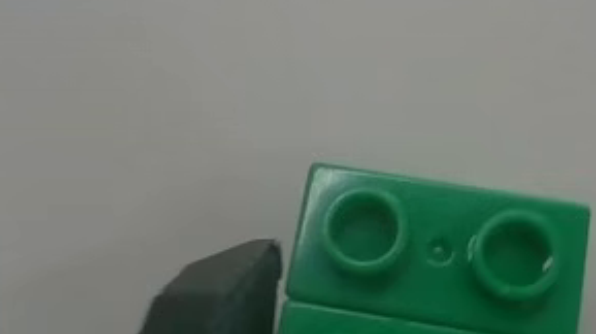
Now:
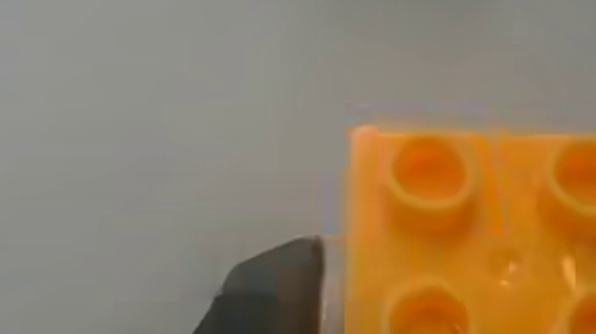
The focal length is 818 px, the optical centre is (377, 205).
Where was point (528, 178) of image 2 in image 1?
moved
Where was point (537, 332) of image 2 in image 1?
moved
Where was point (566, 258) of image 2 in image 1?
moved
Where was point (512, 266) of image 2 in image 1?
moved
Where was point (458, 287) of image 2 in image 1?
moved
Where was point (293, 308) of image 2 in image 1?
on the gripper
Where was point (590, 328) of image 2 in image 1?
moved
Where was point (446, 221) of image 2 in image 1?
moved
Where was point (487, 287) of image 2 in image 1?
moved
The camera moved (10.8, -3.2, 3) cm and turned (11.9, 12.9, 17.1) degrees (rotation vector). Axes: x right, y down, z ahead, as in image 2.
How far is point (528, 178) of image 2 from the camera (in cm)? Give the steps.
Same point in image 1: it moved, so can't triangulate
Depth ≈ 8.5 cm
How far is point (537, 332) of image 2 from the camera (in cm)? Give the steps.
Same point in image 1: it moved, so can't triangulate
Depth ≈ 7.9 cm
